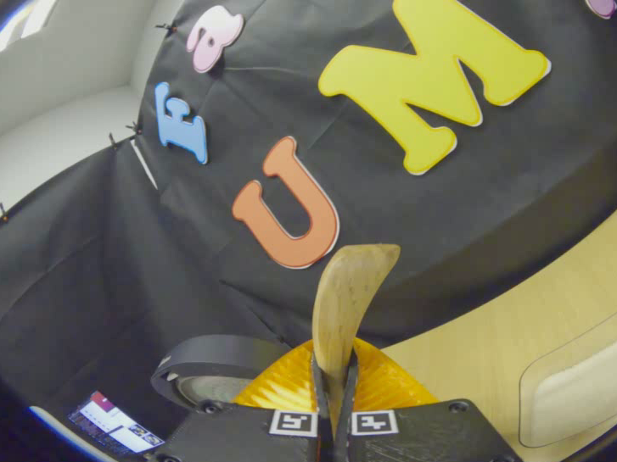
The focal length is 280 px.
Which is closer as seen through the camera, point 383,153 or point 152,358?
point 383,153

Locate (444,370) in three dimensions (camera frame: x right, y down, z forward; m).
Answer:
(0.268, 0.320, 0.446)

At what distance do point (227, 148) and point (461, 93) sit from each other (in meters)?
0.588

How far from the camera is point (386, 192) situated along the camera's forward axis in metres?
0.538

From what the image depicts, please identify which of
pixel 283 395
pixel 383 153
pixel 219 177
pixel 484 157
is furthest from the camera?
pixel 219 177

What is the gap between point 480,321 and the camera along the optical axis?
1.600ft

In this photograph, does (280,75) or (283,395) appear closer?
(283,395)

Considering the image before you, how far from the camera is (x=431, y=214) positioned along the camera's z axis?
506mm

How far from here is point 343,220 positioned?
2.037 feet

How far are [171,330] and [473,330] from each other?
3.046 feet

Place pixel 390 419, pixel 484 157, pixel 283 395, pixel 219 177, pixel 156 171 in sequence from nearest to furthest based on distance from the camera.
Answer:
pixel 390 419 → pixel 283 395 → pixel 484 157 → pixel 219 177 → pixel 156 171

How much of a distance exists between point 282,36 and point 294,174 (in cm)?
37.1

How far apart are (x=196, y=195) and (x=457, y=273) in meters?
0.804

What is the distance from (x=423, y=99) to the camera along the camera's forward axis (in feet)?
1.338

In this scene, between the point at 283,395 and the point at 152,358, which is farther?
the point at 152,358

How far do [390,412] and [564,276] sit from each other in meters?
0.565

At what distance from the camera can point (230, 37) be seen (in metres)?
0.524

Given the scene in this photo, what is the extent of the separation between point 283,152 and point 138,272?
0.702 m

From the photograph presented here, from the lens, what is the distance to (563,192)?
0.344 m

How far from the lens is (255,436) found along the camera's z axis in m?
0.057

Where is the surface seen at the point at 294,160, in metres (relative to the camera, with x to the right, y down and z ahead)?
(-0.034, -0.184, 0.621)

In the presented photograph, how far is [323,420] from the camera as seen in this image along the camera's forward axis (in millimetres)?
70

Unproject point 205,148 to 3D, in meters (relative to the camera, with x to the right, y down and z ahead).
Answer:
(-0.304, -0.274, 0.751)
